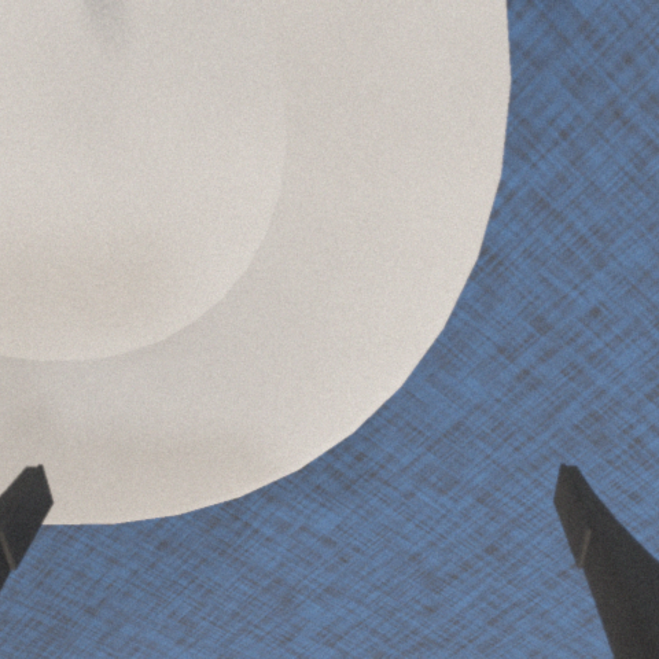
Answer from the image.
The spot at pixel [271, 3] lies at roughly 6.0 inches from the camera.
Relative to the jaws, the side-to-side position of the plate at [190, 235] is 1.4 inches to the left.
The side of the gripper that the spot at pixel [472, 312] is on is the right.
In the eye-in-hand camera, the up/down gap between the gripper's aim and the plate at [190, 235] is 0.9 inches up.
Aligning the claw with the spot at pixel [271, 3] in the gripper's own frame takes 0.4 inches to the left and 3.1 inches up.
